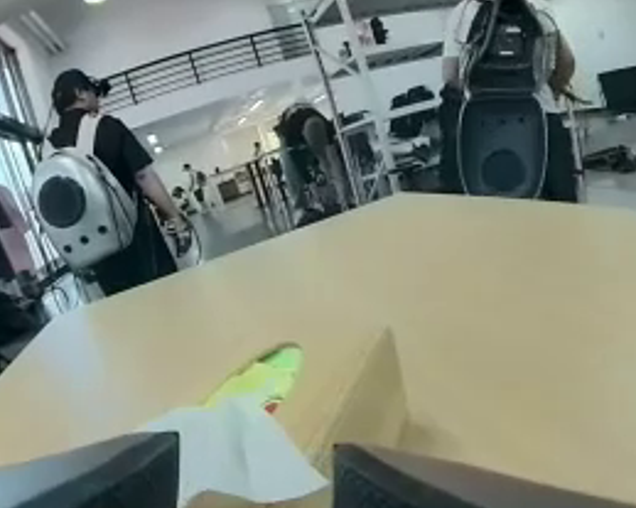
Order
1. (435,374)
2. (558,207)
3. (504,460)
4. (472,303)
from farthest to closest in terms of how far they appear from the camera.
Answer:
(558,207) > (472,303) > (435,374) > (504,460)

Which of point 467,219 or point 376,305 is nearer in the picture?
point 376,305

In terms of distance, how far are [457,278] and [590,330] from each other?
183mm

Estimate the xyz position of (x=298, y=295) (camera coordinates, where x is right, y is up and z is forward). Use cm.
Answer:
(-2.8, -6.2, 54.5)

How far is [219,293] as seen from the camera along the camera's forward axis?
64.5cm

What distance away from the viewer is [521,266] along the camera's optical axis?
43.2 cm

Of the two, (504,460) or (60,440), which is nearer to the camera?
(504,460)

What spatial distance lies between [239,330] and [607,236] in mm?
495

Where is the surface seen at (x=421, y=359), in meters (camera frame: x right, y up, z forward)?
(0.092, -0.092, 0.320)

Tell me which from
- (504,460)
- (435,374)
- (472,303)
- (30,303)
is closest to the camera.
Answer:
(504,460)

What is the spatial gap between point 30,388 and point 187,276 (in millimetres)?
434

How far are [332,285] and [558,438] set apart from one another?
0.374 m

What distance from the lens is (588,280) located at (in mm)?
351

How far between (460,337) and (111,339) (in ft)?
1.725

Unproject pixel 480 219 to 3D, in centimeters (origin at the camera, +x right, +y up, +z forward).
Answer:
(28.6, 6.1, 64.4)

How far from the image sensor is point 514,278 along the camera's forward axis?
1.344 feet

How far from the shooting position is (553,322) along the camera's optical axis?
1.015 feet

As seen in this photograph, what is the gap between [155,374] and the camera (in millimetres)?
409

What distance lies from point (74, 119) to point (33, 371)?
1.280m

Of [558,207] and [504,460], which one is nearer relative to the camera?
[504,460]

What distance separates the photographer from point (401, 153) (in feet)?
7.892

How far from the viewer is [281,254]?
0.788 metres

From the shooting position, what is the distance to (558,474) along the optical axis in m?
0.175
